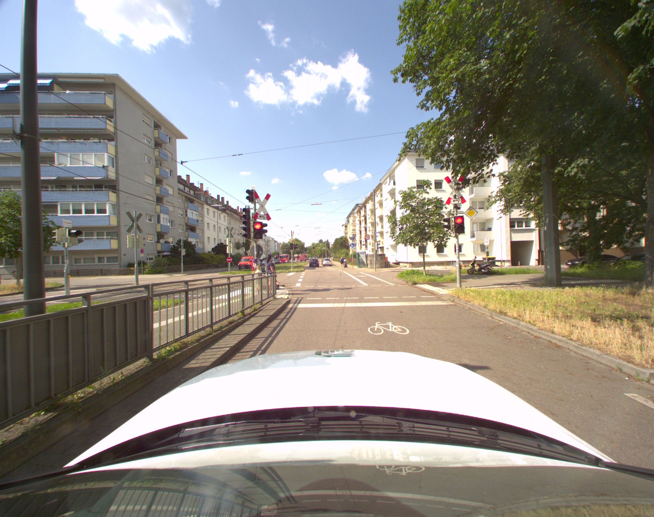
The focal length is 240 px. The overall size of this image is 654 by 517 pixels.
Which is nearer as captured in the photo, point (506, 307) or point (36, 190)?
point (36, 190)

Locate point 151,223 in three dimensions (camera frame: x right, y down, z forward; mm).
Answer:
(-25413, -4617, 34513)

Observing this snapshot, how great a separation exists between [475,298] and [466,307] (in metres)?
0.52

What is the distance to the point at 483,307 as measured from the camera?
249 inches

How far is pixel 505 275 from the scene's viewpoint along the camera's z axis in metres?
15.6

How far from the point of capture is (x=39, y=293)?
2.07m

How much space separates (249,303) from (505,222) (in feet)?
107

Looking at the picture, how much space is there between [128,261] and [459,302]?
36.7m

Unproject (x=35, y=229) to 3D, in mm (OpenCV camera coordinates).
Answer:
(-2556, -232, 2116)

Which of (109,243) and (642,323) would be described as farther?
(109,243)

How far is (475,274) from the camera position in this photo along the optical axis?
18.1 meters

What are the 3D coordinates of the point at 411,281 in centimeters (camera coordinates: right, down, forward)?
(422, 127, 1292)

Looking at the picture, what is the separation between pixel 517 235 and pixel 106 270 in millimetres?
48712

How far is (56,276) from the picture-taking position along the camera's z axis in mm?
2235

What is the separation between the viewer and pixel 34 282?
6.85 feet

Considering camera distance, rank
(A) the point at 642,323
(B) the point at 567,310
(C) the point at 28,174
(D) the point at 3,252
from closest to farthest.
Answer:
(C) the point at 28,174 < (A) the point at 642,323 < (B) the point at 567,310 < (D) the point at 3,252

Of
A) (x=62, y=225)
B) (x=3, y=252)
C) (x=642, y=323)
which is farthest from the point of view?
(x=3, y=252)

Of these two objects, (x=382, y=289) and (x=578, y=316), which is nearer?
(x=578, y=316)

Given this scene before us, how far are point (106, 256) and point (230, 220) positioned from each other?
42.2 metres

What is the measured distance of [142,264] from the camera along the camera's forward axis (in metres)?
30.2

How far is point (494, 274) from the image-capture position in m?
17.5

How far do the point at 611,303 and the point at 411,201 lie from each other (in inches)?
426

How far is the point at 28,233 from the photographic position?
204cm
